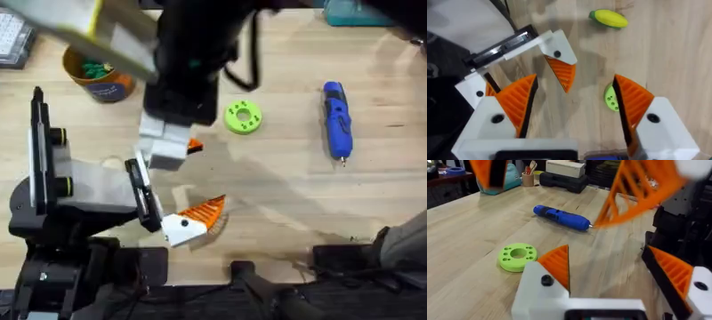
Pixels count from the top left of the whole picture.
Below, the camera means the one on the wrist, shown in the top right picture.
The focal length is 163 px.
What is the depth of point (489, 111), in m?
0.13
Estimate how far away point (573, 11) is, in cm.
38.3
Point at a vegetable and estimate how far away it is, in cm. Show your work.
Location: (607, 19)
Edges: (591, 11), (626, 25)
Apparent size = √((626 - 591)² + (25 - 11)²) = 38 px
Actual size ≈ 8.8 cm
Distance from the camera = focal length × actual size / apparent size = 163 × 8.8 / 38 = 37.7 cm
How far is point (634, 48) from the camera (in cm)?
42.2
